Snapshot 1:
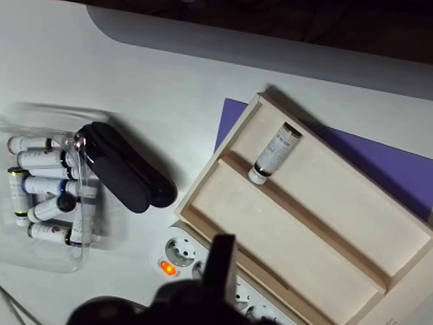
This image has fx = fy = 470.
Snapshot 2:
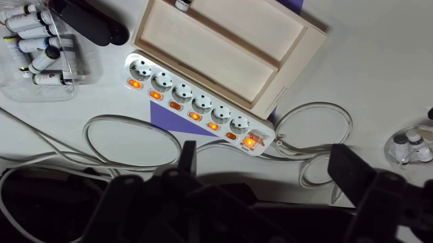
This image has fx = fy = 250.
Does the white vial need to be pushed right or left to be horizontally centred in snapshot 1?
left
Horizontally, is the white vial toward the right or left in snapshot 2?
left
